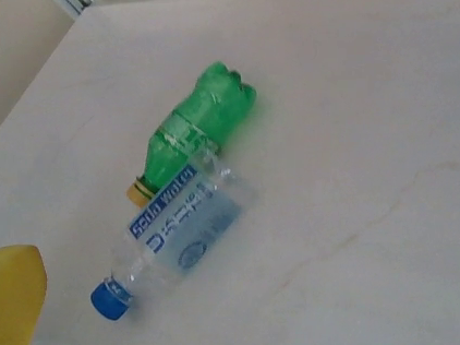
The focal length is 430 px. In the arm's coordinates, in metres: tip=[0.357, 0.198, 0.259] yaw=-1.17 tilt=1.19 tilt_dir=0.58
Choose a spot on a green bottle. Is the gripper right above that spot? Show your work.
Green bottle: at (204, 120)
Spot straight below the gripper: below the picture
Gap right in the picture ~ -0.135 m
Gap up in the picture ~ 0.221 m
Picture right, in the arm's axes = (cos(yaw), sin(yaw)) = (cos(-1.17), sin(-1.17)) = (0.390, -0.921)
Picture up, in the arm's axes = (-sin(yaw), cos(yaw)) = (0.921, 0.390)
Move = gap right * picture right + gap up * picture up = -0.135 * (0.390, -0.921) + 0.221 * (0.921, 0.390) = (0.151, 0.211) m
Target = tip + move = (0.357, 0.198) + (0.151, 0.211) = (0.508, 0.409) m
Length of the move = sqrt(0.151**2 + 0.211**2) = 0.259 m
Lined up (within 0.02 m)? 0.259 >= 0.02, so no
